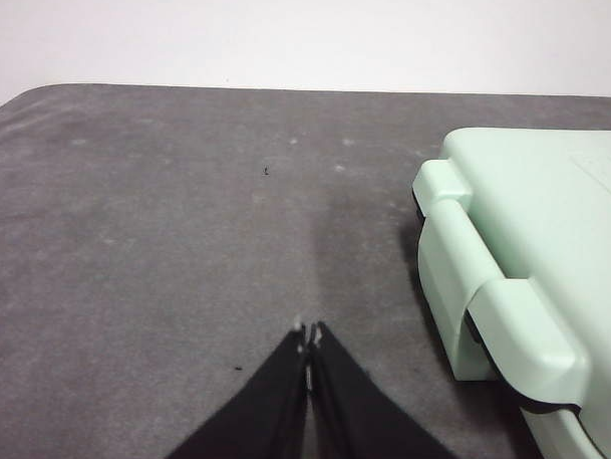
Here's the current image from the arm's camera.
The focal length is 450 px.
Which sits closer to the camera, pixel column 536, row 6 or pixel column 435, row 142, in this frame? pixel column 435, row 142
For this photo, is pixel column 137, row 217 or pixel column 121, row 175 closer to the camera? pixel column 137, row 217
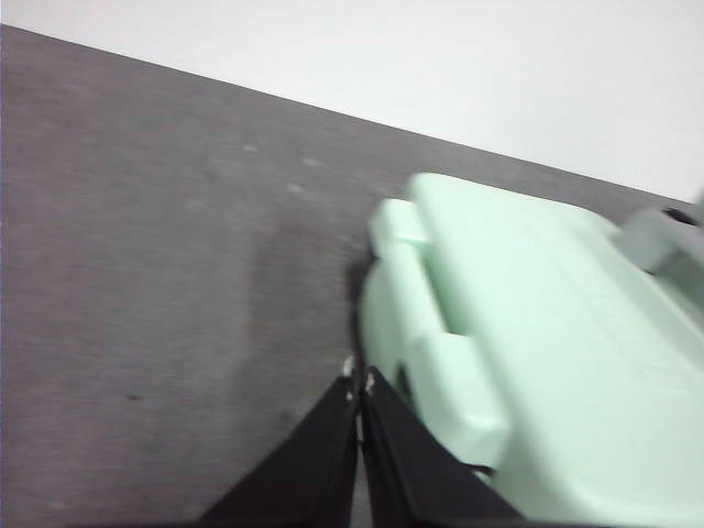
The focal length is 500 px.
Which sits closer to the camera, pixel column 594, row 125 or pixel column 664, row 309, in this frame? pixel column 664, row 309
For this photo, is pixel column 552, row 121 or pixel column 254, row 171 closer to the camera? pixel column 254, row 171
